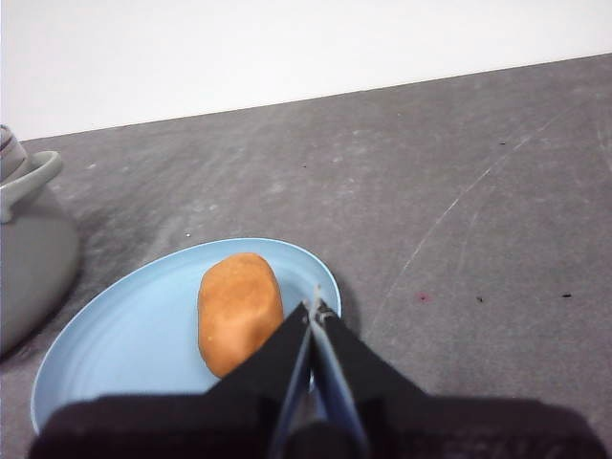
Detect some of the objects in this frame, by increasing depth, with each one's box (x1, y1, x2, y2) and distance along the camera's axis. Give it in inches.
orange sweet potato: [198, 253, 283, 377]; 9.6 in
light blue plate: [31, 238, 341, 432]; 12.6 in
gray pot: [0, 126, 79, 354]; 13.1 in

